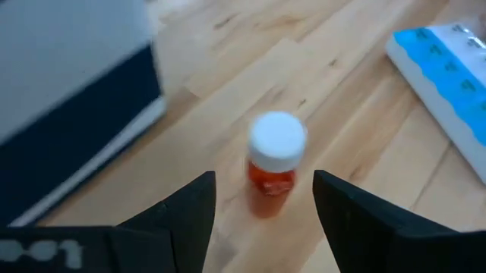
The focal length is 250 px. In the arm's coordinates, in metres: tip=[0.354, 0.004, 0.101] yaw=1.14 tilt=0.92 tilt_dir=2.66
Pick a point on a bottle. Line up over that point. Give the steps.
Bottle: at (275, 161)
Where the gripper would land: (250, 233)
Gap right in the image ~ 0.006 m
Gap up in the image ~ 0.015 m
Image right, in the arm's axes = (cos(yaw), sin(yaw)) = (cos(1.14), sin(1.14)) = (0.418, 0.909)
Image up, in the arm's axes = (-sin(yaw), cos(yaw)) = (-0.909, 0.418)
Move = gap right * image right + gap up * image up = 0.006 * (0.418, 0.909) + 0.015 * (-0.909, 0.418) = (-0.011, 0.012) m
New position = tip + move = (0.354, 0.004) + (-0.011, 0.012) = (0.343, 0.016) m
Distance to move = sqrt((-0.011)**2 + 0.012**2) = 0.016 m
Lined up already (within 0.02 m)? 0.016 < 0.02, so yes
